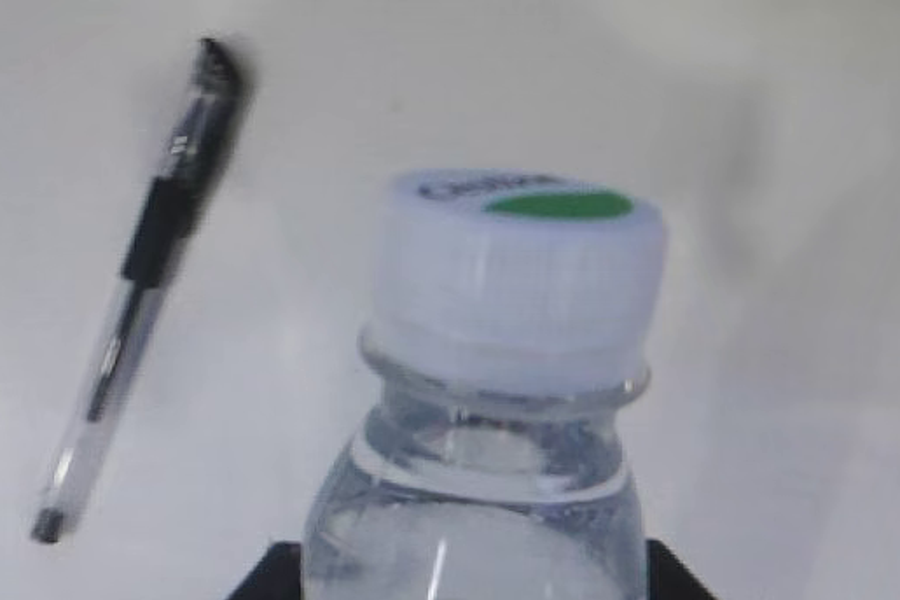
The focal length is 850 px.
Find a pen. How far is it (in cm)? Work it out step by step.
Position in the image: (193, 156)
Endpoints: (55, 541), (228, 53)
Apparent span = √((228 − 55)² + (541 − 53)²) = 518 px
Actual span ≈ 14.6 cm
Depth = focal length × actual span / apparent span = 850 × 14.6 / 518 = 24.0 cm
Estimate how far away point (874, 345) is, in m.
0.228
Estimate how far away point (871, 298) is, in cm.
22.6
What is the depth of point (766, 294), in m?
0.228
